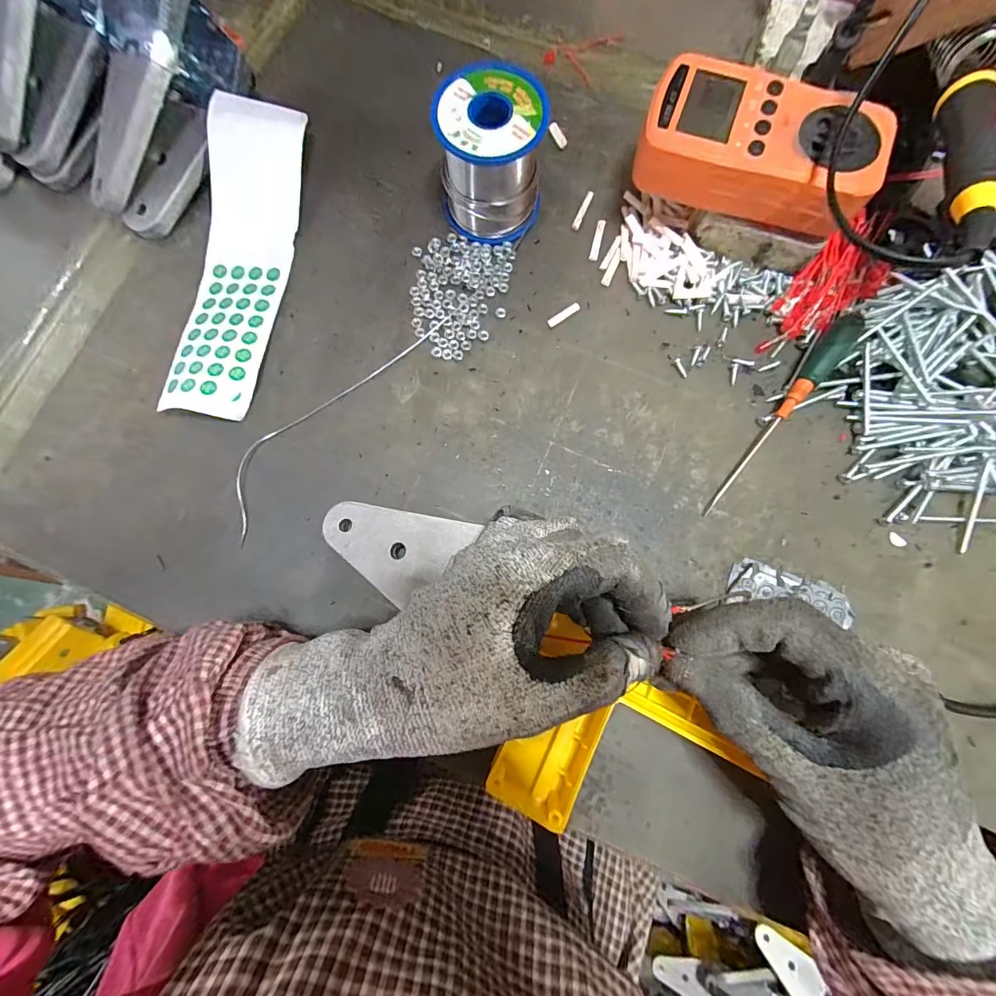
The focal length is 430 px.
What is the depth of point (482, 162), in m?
0.24
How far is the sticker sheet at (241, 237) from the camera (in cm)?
27.9
